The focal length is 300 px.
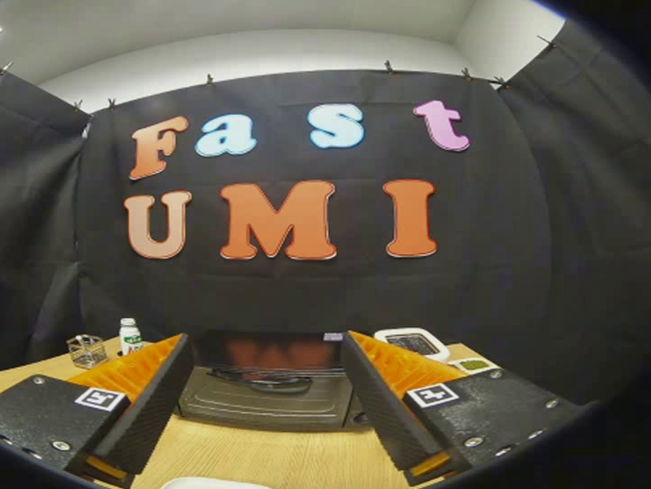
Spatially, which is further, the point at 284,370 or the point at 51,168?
the point at 51,168

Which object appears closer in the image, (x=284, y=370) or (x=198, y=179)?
(x=284, y=370)

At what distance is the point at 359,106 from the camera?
939 millimetres

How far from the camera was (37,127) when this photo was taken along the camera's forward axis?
720 mm

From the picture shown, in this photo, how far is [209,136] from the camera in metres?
0.968

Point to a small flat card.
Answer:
(475, 364)

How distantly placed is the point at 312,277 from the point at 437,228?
1.433 feet

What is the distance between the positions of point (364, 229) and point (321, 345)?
0.474 metres

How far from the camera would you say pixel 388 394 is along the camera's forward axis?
0.317 ft

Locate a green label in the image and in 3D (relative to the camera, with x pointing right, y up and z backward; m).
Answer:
(129,339), at (-0.500, -0.297, -0.617)

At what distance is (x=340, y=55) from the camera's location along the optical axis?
5.472ft

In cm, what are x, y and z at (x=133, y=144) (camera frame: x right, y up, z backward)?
(-79.4, 49.2, -99.1)

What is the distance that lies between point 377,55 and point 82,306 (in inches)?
98.96

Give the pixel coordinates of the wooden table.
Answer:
(278, 459)

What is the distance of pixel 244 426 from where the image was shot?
1.415ft

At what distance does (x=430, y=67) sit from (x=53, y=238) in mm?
2627

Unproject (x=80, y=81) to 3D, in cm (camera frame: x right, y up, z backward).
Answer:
(-203.4, 165.3, -150.1)

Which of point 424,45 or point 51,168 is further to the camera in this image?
point 424,45

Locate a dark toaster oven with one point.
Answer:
(267, 382)

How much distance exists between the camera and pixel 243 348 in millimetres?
519

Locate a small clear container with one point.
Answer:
(86, 350)

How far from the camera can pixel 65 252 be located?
0.939 meters
